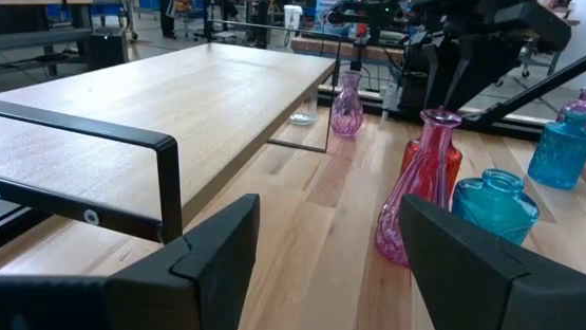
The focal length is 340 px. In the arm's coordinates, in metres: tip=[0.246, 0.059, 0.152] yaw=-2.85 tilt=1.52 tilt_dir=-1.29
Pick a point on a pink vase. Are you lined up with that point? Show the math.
Pink vase: at (423, 182)
Going straight down, the gripper lands: below the picture
Offset right in the picture ≈ 0.100 m
Offset up in the picture ≈ 0.171 m
Picture right, in the arm's axes = (cos(yaw), sin(yaw)) = (cos(-2.85), sin(-2.85)) = (-0.958, -0.287)
Picture up, in the arm's axes = (-sin(yaw), cos(yaw)) = (0.287, -0.958)
Move = offset right × picture right + offset up × picture up = 0.100 × (-0.958, -0.287) + 0.171 × (0.287, -0.958) = (-0.047, -0.193) m
Target = tip + move = (0.246, 0.059) + (-0.047, -0.193) = (0.199, -0.134) m
Distance to move = √((-0.047)² + (-0.193)²) = 0.199 m
Lined up (within 0.02 m)? 0.199 ≥ 0.02, so no
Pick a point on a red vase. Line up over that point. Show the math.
Red vase: at (452, 175)
Going straight down, the gripper lands: below the picture
Offset right in the picture ≈ 0.130 m
Offset up in the picture ≈ 0.183 m
Picture right, in the arm's axes = (cos(yaw), sin(yaw)) = (cos(-2.85), sin(-2.85)) = (-0.958, -0.287)
Picture up, in the arm's axes = (-sin(yaw), cos(yaw)) = (0.287, -0.958)
Move = offset right × picture right + offset up × picture up = 0.130 × (-0.958, -0.287) + 0.183 × (0.287, -0.958) = (-0.072, -0.213) m
Target = tip + move = (0.246, 0.059) + (-0.072, -0.213) = (0.174, -0.154) m
Distance to move = √((-0.072)² + (-0.213)²) = 0.225 m
Lined up before the move (within 0.02 m)? 0.225 ≥ 0.02, so no
